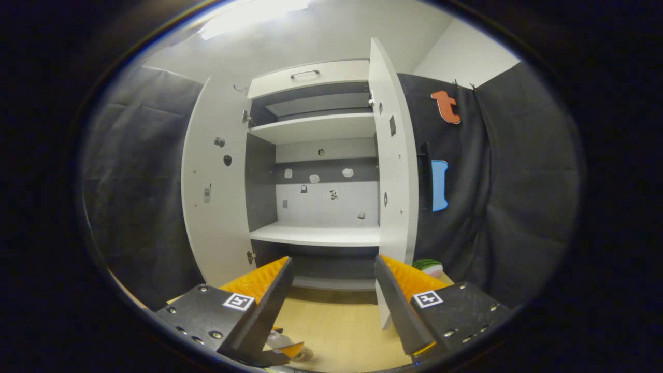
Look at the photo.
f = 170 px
Operator: Compare the depth of the point at (253, 294) and the point at (387, 286). Which is farther?
Robot: The point at (387, 286)
Operator: Please report the distance between the lens and the point at (398, 205). A rough figure will do.
Robot: 28 centimeters
Operator: Judge whether the point at (422, 265) lies more than 37 centimeters away from the camera. Reply YES or NO.
Robot: YES
Operator: From where this photo was taken, how far away is the point at (387, 176)? A rough figure will do.
Robot: 38 centimeters
Operator: I'd like to know which is nearer the camera: the point at (415, 121) or the point at (275, 96).
Robot: The point at (275, 96)
Operator: Please give distance of the point at (253, 294) from the point at (415, 121). A rough figure will do.
Robot: 101 centimeters
